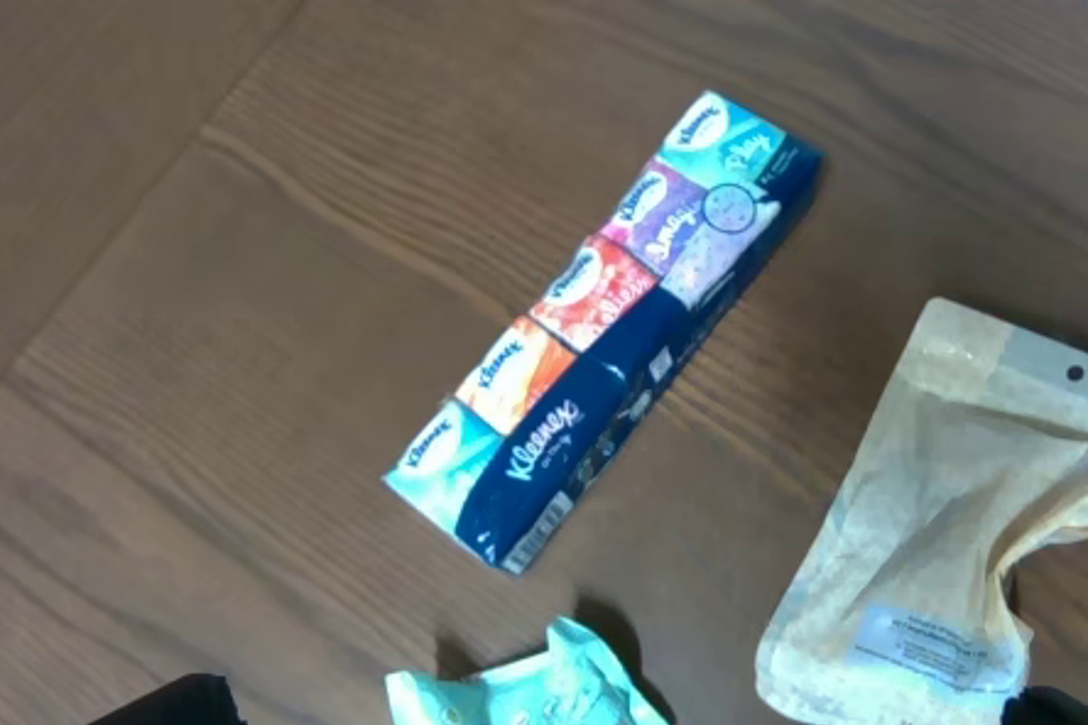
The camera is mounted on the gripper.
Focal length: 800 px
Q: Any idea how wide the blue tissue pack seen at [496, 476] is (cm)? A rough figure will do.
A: about 8 centimeters
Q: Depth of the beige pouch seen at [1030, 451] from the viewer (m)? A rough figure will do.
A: about 0.37 meters
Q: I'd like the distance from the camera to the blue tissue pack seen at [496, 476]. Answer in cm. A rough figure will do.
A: about 37 centimeters
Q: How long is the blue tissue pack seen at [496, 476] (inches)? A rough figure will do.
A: about 10 inches
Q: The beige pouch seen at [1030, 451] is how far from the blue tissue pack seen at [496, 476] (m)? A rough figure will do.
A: about 0.25 meters
